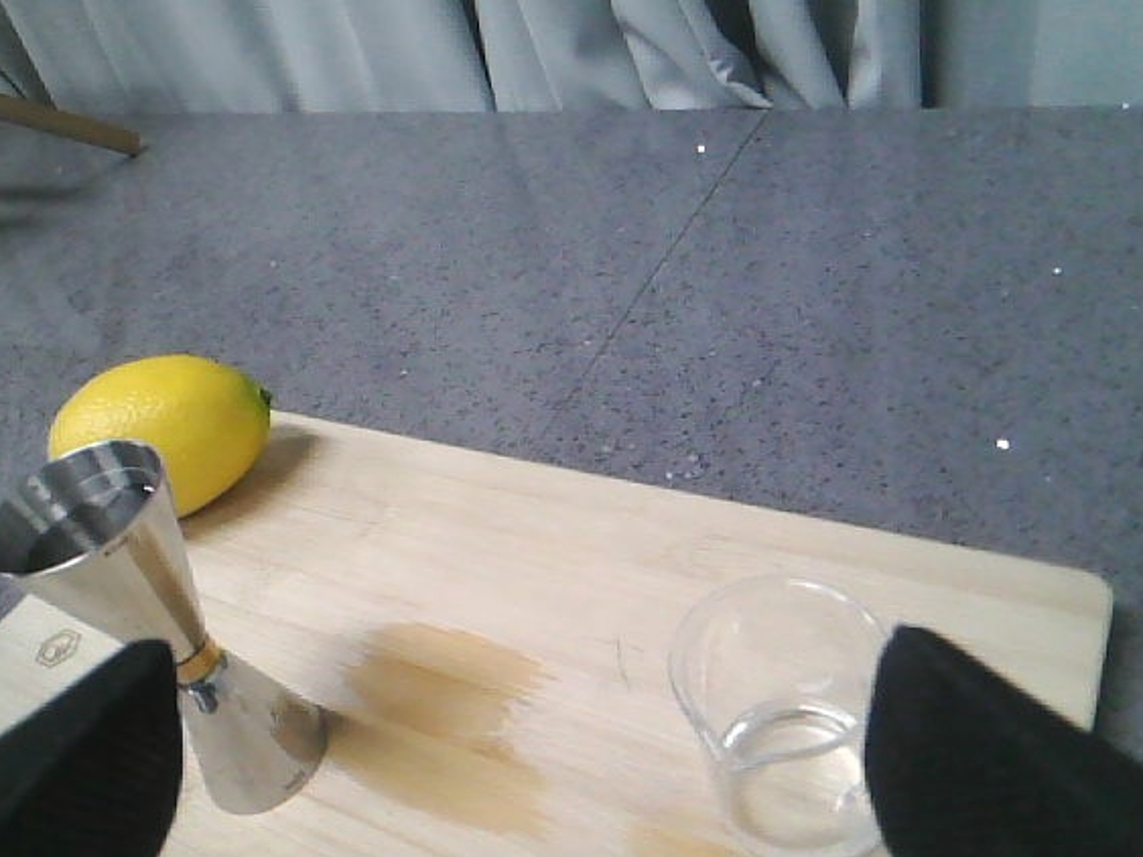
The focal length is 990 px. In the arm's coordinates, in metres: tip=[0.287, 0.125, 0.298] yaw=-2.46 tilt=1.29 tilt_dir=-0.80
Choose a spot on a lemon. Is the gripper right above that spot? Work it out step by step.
Lemon: pixel (189, 405)
Where the gripper would land: below the picture
Offset right in the picture ≈ -0.163 m
Offset up in the picture ≈ 0.240 m
Picture right, in the arm's axes = (cos(yaw), sin(yaw)) = (cos(-2.46), sin(-2.46)) = (-0.777, -0.630)
Picture up, in the arm's axes = (-sin(yaw), cos(yaw)) = (0.630, -0.777)
Move = offset right × picture right + offset up × picture up = -0.163 × (-0.777, -0.630) + 0.240 × (0.630, -0.777) = (0.278, -0.084) m
Goal = tip + move = (0.287, 0.125) + (0.278, -0.084) = (0.565, 0.041) m
Distance to move = √(0.278² + (-0.084)²) = 0.290 m
Lined up (within 0.02 m)? 0.290 ≥ 0.02, so no
